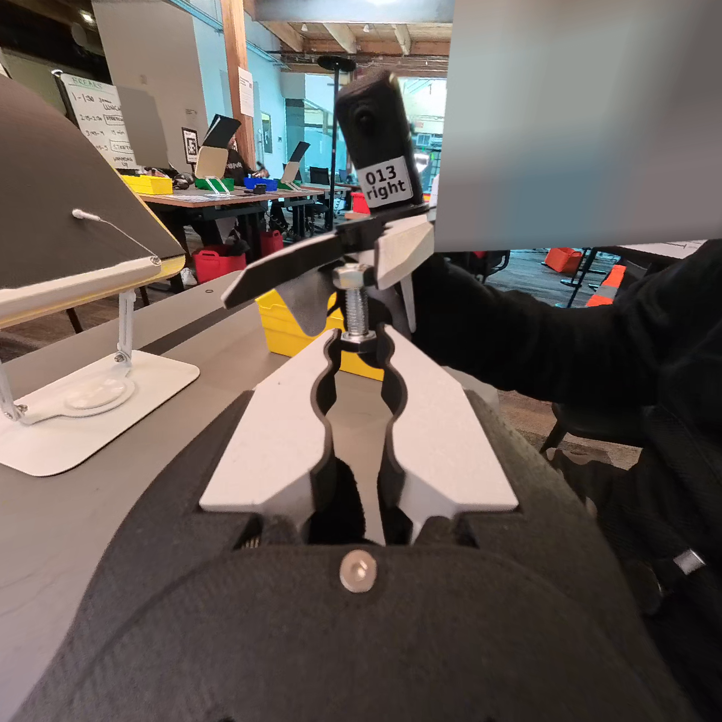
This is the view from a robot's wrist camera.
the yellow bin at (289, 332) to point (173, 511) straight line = 46.8cm
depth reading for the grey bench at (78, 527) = 27.8cm
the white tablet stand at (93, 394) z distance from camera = 41.1cm
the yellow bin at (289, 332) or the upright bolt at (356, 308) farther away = the yellow bin
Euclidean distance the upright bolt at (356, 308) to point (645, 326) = 31.7cm
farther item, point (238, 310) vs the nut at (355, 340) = point (238, 310)
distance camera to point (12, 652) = 20.8cm
